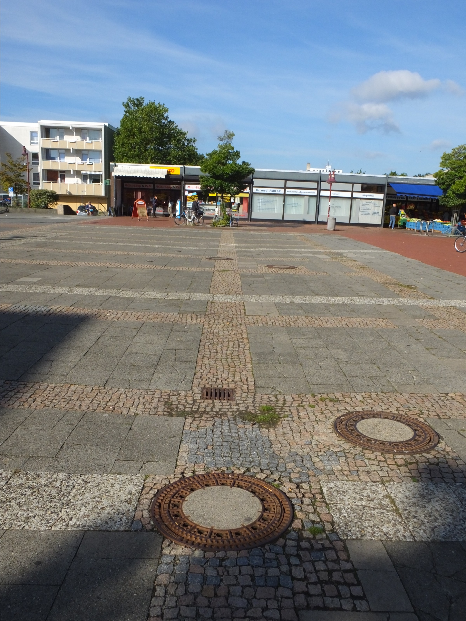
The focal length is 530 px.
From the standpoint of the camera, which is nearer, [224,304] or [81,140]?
[224,304]

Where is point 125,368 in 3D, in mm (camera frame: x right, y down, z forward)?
(-1213, 653, 6008)

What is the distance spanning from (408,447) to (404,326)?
14.0 feet

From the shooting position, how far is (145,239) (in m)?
21.1

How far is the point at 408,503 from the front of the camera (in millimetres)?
3490

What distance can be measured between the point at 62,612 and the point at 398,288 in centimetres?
1026

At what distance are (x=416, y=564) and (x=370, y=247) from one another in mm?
19396

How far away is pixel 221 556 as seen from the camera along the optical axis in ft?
9.58

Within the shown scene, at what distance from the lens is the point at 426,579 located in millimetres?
2775

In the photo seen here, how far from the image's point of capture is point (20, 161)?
183 feet

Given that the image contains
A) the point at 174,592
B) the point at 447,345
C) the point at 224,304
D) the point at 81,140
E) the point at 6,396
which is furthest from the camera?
the point at 81,140

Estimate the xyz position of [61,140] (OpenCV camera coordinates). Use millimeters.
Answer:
(-18708, -18560, 57969)

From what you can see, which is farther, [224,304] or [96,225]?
[96,225]

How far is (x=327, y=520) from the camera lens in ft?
10.8

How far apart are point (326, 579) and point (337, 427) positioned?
1975 millimetres

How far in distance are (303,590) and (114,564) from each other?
100 centimetres

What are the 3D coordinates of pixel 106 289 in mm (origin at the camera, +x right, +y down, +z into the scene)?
(-2450, -413, 10328)

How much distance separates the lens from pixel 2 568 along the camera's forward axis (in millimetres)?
2771

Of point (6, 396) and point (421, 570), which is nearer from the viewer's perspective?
point (421, 570)

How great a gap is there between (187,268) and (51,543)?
1079 cm

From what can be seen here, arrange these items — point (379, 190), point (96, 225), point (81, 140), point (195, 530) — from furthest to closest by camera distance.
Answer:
point (81, 140), point (379, 190), point (96, 225), point (195, 530)

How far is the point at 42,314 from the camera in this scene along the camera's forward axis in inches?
320

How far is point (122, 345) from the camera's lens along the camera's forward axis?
22.4ft
